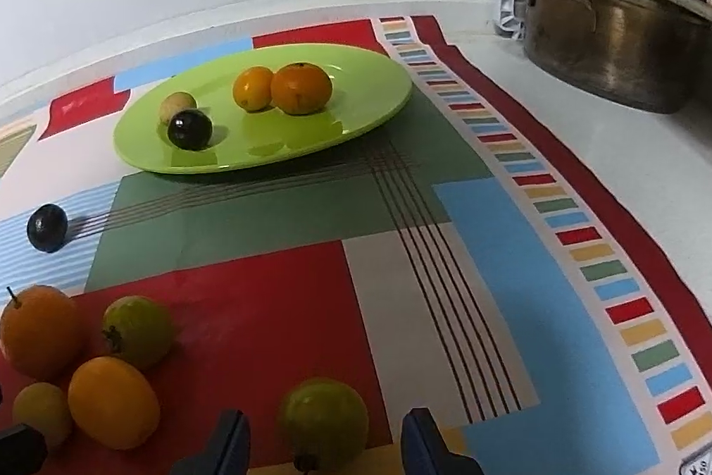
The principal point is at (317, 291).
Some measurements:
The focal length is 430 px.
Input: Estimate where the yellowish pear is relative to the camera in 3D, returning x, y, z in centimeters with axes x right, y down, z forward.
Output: (-10.3, 4.0, 13.1)
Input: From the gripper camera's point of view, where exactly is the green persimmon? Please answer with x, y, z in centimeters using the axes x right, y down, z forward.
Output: (-6.9, 1.1, 14.9)
